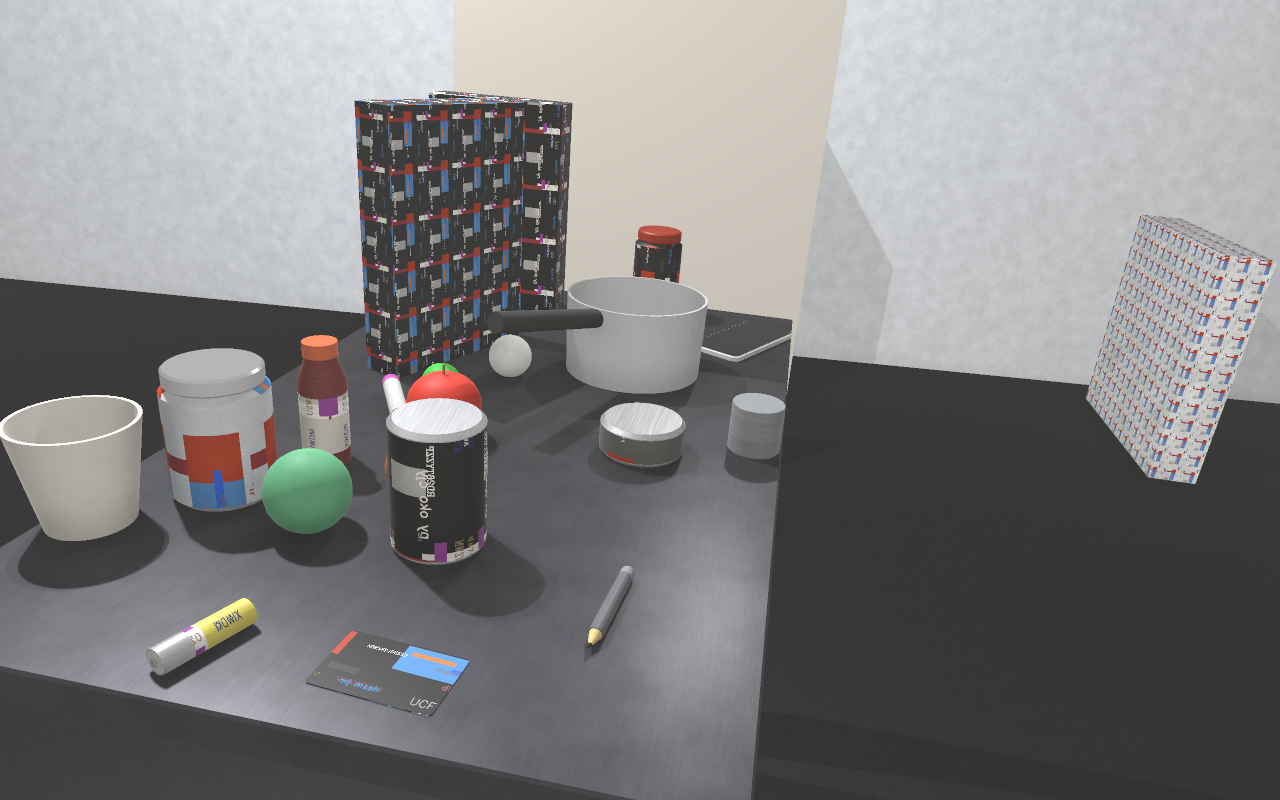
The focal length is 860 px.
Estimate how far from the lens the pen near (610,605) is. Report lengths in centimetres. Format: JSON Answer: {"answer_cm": 60.9}
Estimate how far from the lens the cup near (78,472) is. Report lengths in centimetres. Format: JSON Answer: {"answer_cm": 62.1}
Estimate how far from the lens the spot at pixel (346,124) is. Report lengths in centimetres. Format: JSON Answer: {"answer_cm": 379.2}
